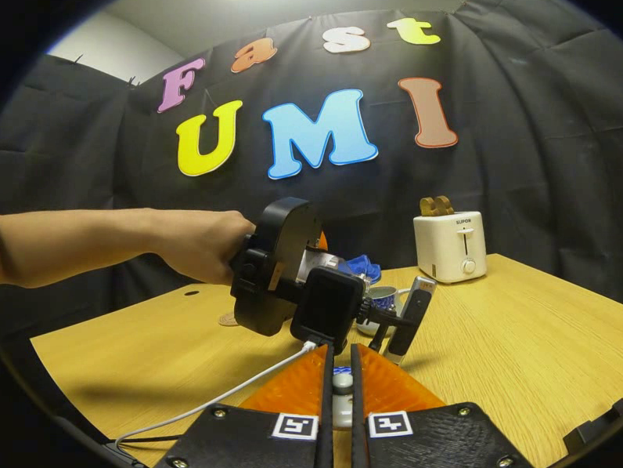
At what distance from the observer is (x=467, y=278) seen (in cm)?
45.1

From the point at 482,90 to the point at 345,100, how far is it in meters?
0.51

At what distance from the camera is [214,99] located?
0.84m

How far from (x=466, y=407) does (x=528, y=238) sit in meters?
0.83

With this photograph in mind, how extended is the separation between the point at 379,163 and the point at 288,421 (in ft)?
2.47

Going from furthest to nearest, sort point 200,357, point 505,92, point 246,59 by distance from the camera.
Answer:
point 246,59 → point 505,92 → point 200,357

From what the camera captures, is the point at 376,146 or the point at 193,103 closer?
the point at 376,146

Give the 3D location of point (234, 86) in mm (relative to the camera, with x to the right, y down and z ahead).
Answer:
(-338, -685, 835)

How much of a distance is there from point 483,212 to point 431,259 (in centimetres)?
32.6

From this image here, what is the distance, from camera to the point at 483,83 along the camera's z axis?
1.945 feet

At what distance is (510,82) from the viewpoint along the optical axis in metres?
0.53

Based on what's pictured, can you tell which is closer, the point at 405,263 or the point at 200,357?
the point at 200,357

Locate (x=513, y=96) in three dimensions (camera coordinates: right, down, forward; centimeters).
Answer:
(70.5, -58.4, 54.6)

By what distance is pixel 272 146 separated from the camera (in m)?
0.78

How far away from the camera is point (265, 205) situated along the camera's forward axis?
31.01 inches

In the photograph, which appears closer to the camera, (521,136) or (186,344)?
(186,344)

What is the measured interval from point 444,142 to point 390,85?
29.5 cm

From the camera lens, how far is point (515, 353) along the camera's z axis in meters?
0.18

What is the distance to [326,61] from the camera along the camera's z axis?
749 mm

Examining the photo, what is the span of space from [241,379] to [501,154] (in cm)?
92.8

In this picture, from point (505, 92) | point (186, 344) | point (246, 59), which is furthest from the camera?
point (246, 59)

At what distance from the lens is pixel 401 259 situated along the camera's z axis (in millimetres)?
712

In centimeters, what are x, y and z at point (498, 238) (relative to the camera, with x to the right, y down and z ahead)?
(58.5, 1.4, 63.1)
